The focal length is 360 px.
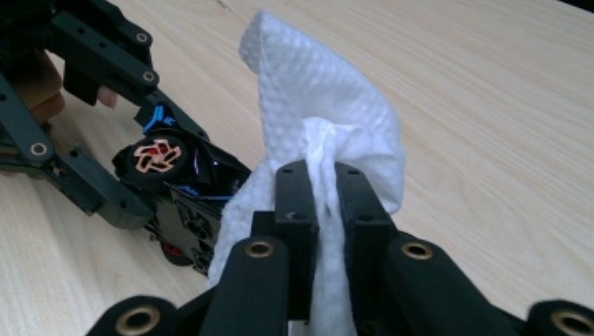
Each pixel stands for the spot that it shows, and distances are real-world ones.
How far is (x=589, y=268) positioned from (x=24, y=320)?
0.27m

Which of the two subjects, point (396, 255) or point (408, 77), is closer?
point (396, 255)

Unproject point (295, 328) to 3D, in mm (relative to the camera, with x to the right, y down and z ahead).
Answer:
(0, 36, 81)

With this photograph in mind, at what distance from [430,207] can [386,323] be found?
148mm

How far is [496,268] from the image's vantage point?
0.605 feet

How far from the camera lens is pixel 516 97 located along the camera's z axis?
28.7cm

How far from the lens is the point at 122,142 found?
21.7 cm

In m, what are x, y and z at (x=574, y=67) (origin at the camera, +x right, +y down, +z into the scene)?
(0.244, -0.089, 0.327)

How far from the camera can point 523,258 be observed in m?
0.19

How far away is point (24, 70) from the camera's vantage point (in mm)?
168

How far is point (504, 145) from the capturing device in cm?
24.8

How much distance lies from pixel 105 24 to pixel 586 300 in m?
0.26

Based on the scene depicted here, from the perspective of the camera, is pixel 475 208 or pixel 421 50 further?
pixel 421 50

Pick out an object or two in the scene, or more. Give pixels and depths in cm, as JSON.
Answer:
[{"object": "white wipe", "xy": [320, 82], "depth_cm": 12.0}, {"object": "car", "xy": [180, 190], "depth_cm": 13.1}]

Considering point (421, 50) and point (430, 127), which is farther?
point (421, 50)

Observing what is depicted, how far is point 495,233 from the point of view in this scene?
0.20 metres

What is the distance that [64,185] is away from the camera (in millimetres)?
138

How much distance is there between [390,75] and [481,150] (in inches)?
3.65
